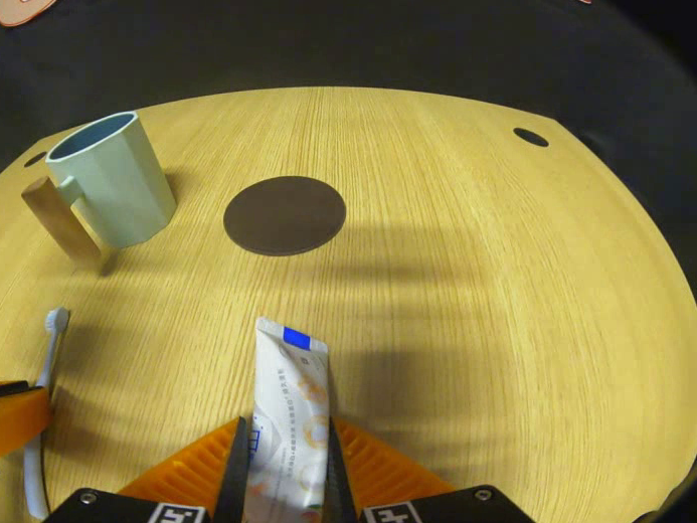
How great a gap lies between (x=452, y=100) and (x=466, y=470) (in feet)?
1.691

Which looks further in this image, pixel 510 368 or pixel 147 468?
pixel 510 368

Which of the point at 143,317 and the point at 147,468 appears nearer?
the point at 147,468

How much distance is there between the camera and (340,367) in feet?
0.514

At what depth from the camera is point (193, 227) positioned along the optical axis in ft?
0.723

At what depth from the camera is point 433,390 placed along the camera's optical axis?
0.493 ft

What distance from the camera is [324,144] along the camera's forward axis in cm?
30.5

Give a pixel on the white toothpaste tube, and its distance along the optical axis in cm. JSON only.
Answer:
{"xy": [290, 409], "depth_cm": 11.8}

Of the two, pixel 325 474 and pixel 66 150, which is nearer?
pixel 325 474

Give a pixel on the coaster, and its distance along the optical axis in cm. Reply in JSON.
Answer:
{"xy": [284, 215], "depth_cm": 22.9}

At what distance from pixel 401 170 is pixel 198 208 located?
0.584 ft

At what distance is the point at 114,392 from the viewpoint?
0.430 ft

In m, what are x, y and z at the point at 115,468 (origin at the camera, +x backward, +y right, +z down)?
(-0.101, -0.117, 0.124)

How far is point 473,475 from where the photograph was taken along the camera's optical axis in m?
0.119

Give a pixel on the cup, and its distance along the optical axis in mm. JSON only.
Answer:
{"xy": [108, 177], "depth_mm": 159}

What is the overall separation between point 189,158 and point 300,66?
26.5cm

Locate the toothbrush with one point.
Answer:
(35, 481)

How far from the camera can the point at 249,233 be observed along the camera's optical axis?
0.705 feet

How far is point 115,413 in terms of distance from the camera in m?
0.123

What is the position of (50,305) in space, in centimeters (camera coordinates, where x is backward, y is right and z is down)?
(-16.4, -22.3, 3.3)

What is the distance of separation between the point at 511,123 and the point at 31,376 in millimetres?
627
